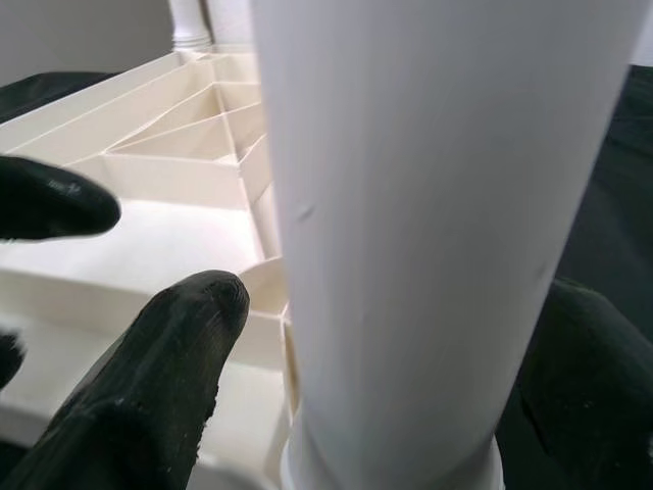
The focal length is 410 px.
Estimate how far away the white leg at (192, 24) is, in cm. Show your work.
Actual size ≈ 3.7 cm
Opposite edges: (173, 26), (204, 23)
Size in pixels = √((204 - 173)² + (26 - 23)²) = 31 px
Depth = focal length × actual size / size in pixels = 410 × 3.7 / 31 = 48.9 cm
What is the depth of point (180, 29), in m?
0.504
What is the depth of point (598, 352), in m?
0.065
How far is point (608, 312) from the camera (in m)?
0.070
